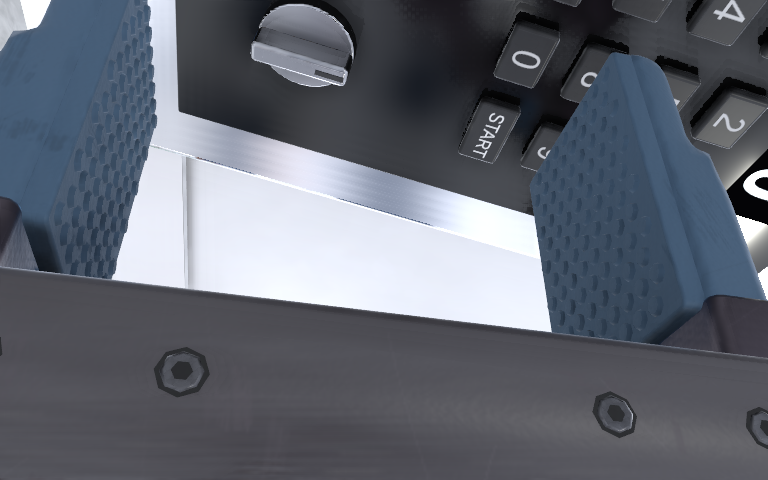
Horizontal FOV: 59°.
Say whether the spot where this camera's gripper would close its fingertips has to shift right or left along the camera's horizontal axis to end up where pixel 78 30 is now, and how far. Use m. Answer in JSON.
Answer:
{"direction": "left", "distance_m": 0.039}

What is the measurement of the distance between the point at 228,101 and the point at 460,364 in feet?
0.722

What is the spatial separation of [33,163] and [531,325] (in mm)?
460

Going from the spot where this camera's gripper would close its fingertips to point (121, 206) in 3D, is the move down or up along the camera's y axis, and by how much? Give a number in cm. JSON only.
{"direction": "down", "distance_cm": 2.3}

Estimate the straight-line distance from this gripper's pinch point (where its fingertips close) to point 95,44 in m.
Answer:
0.051

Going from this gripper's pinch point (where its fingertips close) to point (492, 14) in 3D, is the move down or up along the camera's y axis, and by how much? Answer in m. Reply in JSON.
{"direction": "up", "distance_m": 0.043}

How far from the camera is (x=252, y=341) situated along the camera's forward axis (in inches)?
2.57

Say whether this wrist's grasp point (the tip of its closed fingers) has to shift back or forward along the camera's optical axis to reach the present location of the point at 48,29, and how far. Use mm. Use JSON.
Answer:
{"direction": "back", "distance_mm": 36}

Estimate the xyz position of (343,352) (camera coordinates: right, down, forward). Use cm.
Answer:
(-0.4, 1.1, 6.7)

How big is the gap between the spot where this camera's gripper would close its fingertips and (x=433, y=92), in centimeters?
12.1

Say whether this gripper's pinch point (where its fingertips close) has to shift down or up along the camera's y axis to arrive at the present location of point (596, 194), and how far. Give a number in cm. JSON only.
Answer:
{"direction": "down", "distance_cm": 2.1}

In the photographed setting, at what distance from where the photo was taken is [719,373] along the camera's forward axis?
0.076m

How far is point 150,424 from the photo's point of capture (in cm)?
5.9

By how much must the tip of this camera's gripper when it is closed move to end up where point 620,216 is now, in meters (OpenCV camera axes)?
(0.041, 0.025, -0.019)

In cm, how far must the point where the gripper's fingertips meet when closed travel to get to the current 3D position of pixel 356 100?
12.9

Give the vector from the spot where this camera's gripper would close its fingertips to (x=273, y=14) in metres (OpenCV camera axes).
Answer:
(-0.034, -0.046, 0.095)

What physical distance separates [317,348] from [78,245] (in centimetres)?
4.2

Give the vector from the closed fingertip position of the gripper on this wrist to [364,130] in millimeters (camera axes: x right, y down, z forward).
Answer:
(-5, -14, 138)

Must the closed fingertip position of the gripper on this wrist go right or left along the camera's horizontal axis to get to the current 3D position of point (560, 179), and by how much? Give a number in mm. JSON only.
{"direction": "right", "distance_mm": 37}

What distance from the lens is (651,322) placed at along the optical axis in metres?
0.097
